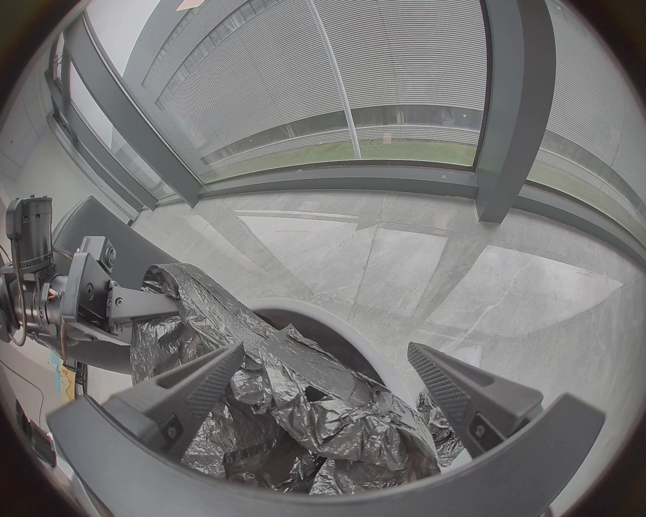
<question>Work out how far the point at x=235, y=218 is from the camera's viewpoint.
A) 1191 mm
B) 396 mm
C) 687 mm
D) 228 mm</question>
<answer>C)</answer>
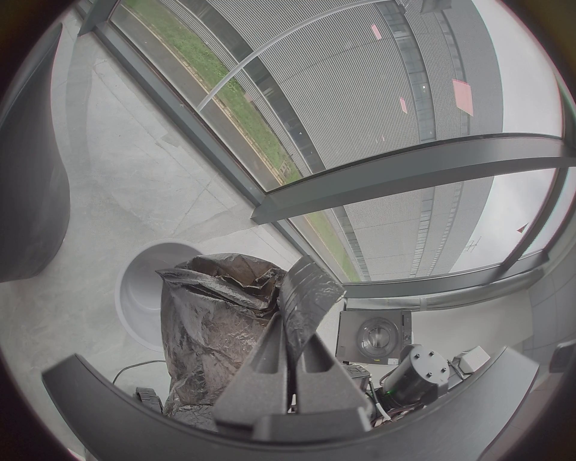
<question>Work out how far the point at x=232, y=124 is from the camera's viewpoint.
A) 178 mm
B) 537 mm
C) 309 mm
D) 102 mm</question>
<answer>B)</answer>
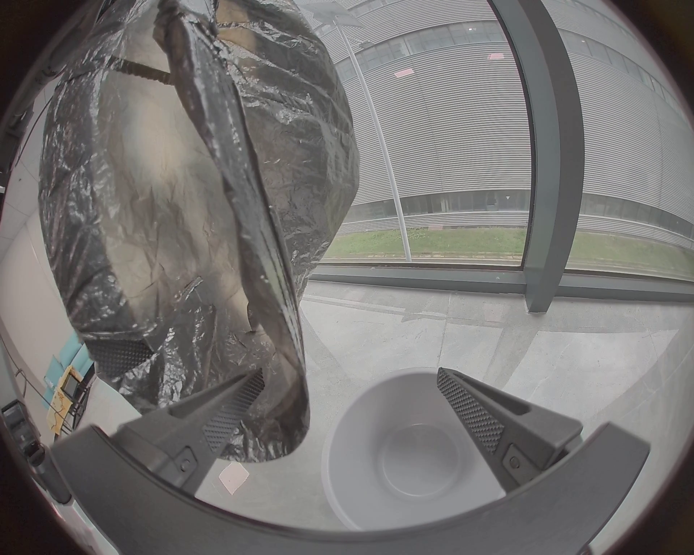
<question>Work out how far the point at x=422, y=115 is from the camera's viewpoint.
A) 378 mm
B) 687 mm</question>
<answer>A)</answer>
